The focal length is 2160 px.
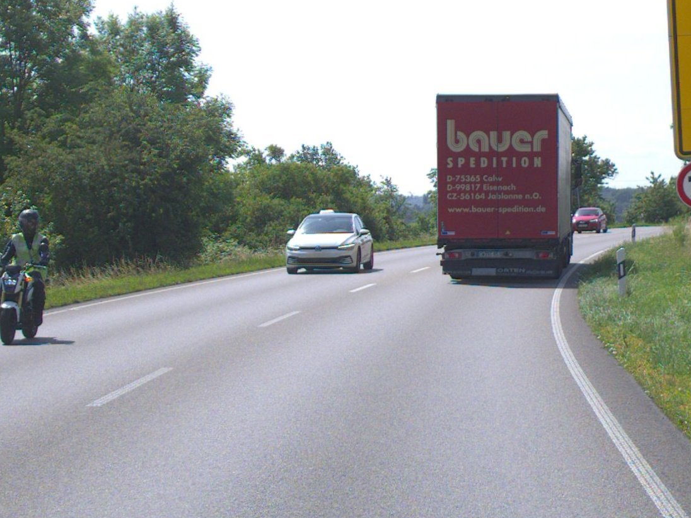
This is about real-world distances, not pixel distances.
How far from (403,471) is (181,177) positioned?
4721cm

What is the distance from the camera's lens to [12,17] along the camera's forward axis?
67775 millimetres

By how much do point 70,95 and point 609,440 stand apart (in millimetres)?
55794

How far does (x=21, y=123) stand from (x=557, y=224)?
32484mm

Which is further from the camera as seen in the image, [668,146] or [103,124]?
[103,124]

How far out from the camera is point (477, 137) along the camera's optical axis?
44.2 metres

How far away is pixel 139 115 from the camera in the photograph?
60.8 metres

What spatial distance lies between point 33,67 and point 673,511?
57.6 meters

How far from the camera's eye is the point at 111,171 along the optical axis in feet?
193

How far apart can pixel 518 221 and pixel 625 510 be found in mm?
33198

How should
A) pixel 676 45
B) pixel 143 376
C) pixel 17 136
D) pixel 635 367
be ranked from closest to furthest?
pixel 143 376 < pixel 635 367 < pixel 676 45 < pixel 17 136

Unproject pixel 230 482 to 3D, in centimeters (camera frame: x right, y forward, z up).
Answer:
(-64, 1211, -124)

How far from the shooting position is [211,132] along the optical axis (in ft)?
197

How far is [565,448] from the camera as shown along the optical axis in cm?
1393

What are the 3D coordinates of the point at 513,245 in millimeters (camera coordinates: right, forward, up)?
(3966, 50807, 312)

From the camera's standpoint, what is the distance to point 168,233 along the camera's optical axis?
198ft

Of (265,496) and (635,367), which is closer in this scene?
(265,496)

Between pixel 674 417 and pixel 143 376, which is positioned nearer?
pixel 674 417

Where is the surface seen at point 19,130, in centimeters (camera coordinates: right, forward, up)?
(-1008, 6723, 397)

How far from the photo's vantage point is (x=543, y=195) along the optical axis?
44049mm

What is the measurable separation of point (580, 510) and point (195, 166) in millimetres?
49563

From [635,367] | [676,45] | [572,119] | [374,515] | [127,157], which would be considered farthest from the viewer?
[127,157]

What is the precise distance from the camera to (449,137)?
144ft
